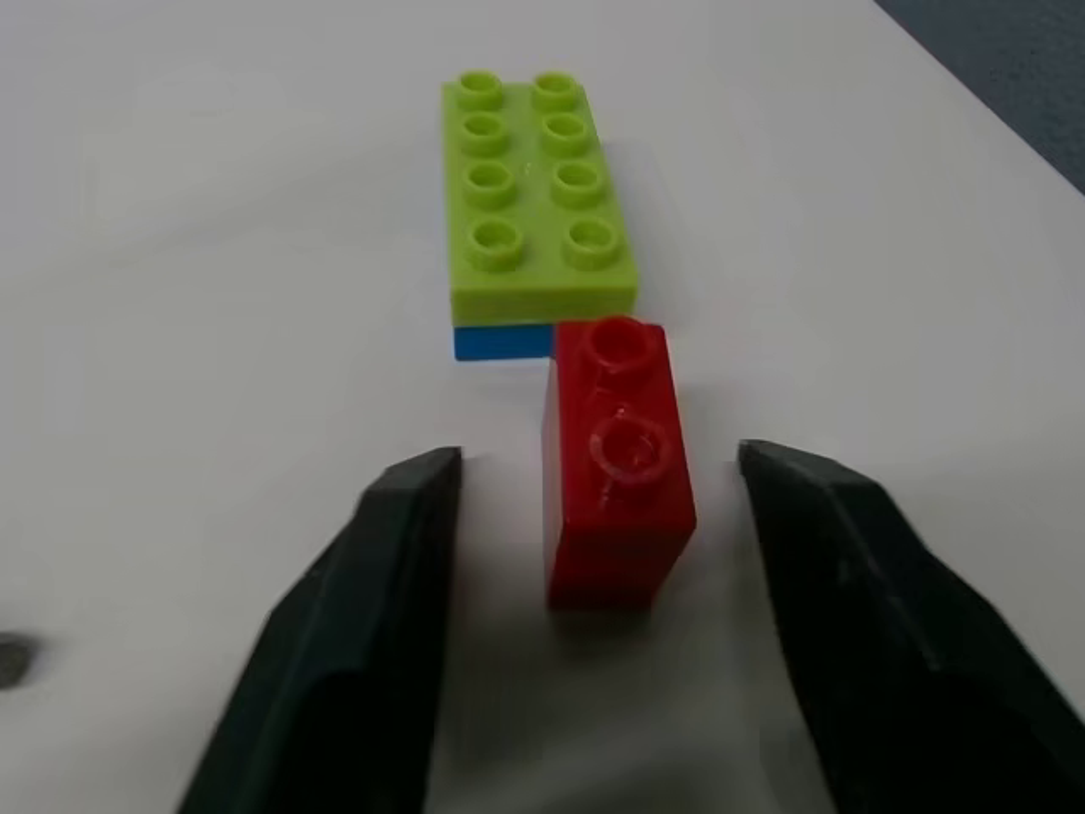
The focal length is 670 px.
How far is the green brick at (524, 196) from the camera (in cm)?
12.5
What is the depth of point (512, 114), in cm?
13.6
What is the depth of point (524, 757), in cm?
8.4
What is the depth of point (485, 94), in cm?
13.3
